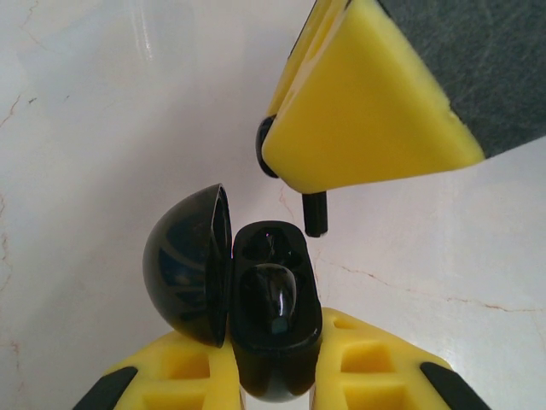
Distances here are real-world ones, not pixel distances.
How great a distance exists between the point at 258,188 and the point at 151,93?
0.440 feet

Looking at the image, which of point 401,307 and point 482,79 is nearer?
point 482,79

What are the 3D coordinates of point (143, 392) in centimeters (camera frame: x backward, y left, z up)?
(-5.6, 2.2, -3.2)

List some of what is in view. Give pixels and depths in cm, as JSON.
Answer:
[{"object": "open case", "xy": [273, 350], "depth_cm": 6.4}, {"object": "earbud", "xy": [315, 214], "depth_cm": 8.6}]

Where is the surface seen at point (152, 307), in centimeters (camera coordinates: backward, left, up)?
(-17.7, 6.4, -5.6)

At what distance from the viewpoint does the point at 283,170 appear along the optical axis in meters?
0.075

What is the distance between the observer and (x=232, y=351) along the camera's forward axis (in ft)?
0.216

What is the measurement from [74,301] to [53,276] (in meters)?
0.021

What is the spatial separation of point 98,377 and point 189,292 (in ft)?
0.433

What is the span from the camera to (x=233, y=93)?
0.297m

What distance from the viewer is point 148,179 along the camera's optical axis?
0.228 metres

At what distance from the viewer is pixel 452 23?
0.167ft

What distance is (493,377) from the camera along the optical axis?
6.93 inches

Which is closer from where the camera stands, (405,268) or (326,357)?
(326,357)

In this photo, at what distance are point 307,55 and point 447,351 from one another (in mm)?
180

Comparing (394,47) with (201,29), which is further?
(201,29)

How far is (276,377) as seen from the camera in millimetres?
68

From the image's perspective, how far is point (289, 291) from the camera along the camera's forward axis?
0.225 feet
